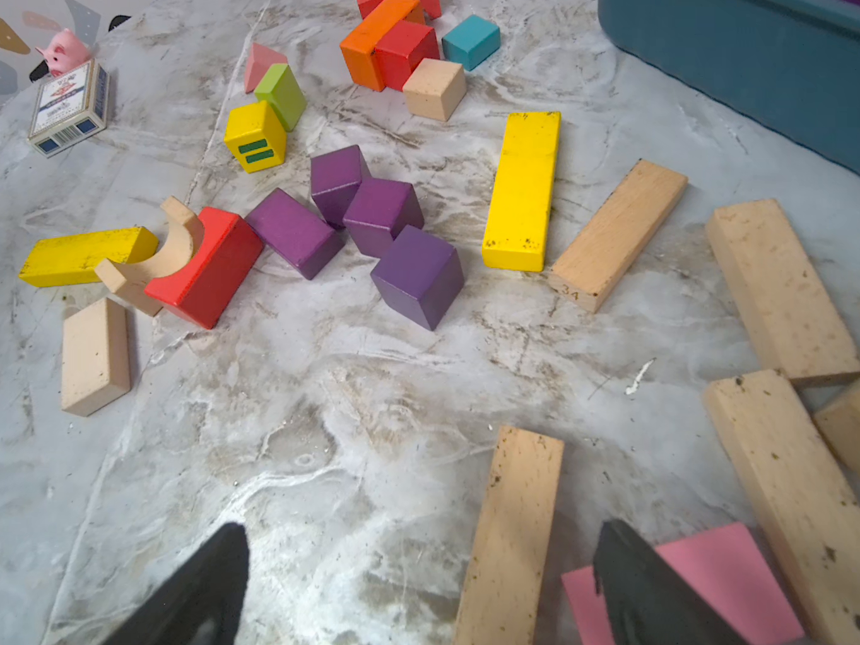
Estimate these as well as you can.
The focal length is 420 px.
Project the centers of the small yellow cube @ (x=253, y=137) and the long yellow bar @ (x=515, y=235) onto the image's horizontal axis. Which end of the resulting interval, left or right, comes from the small yellow cube @ (x=253, y=137)?
[A] right
[B] left

[B] left

Once the picture is given a quarter turn to the left, is the small yellow cube @ (x=253, y=137) positioned higher or lower than the long yellow bar @ (x=515, y=235)?
[A] lower
[B] higher

[A] lower

Pushing it toward the image centre, which direction does the red arch block @ (x=195, y=293) go: right or left?
[A] left
[B] right

[B] right

Treating the picture as a map oriented with north at the top, which is further south: the red arch block @ (x=195, y=293) or the small yellow cube @ (x=253, y=137)?
[A] the red arch block
[B] the small yellow cube

[A] the red arch block

Would shoving the red arch block @ (x=195, y=293) rightward bring it closer to the middle of the picture?
[A] no
[B] yes

[B] yes

